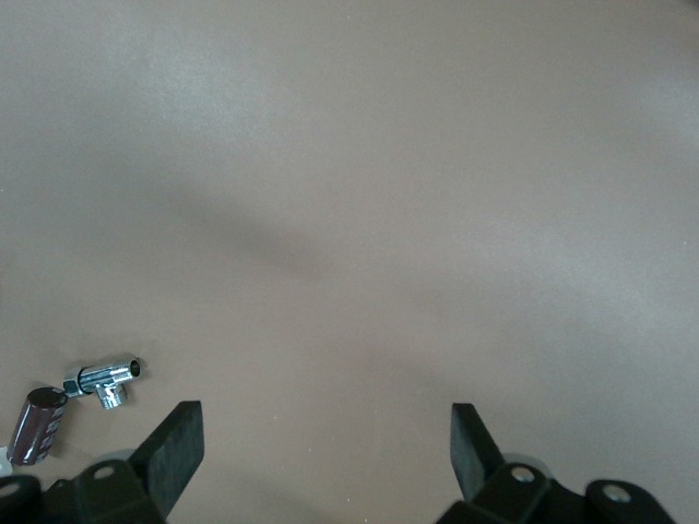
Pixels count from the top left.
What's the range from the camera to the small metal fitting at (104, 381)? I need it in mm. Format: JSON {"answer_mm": 353}
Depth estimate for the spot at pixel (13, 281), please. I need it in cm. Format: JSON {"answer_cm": 36.1}
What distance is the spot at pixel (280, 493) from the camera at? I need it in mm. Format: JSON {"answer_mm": 382}
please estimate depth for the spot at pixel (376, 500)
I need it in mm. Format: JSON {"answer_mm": 378}
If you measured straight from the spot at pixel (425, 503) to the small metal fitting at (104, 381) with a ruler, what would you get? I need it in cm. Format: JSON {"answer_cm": 29.8}
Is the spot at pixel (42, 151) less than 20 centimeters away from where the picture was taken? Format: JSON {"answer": false}
